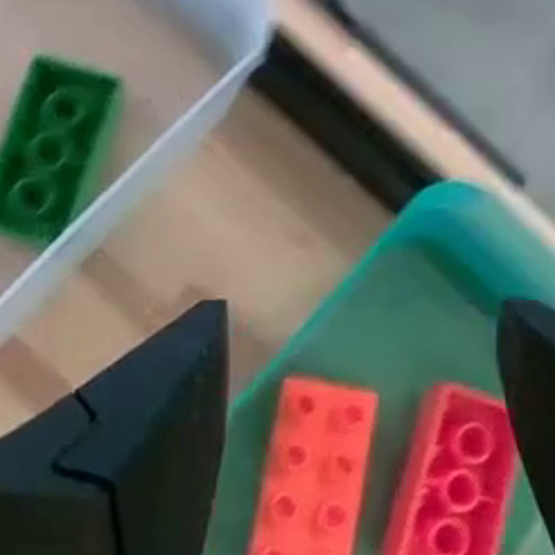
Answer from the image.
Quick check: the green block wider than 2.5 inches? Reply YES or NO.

NO.

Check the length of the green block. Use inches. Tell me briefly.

Estimated 2.5 inches.

